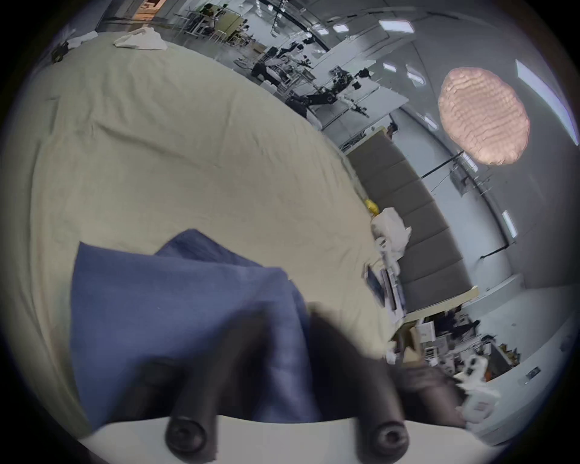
Looking at this photo, is the point at 395,178 or the point at 233,236 farther from where the picture was taken? -> the point at 395,178
how much further is the point at 228,198 than the point at 178,173 from the cam
Measure in cm. Roughly is fine. -> approximately 4cm
How far away from the viewer does the point at 223,193 sit? Measure in cm. Roughly is fine. -> approximately 21cm
Range to the point at 358,256? Measure in cm. Roughly is fine. -> approximately 44cm
Compute the depth of the point at 296,277 in camera coordinates. Measure in cm. Roughly is fine. -> approximately 24cm
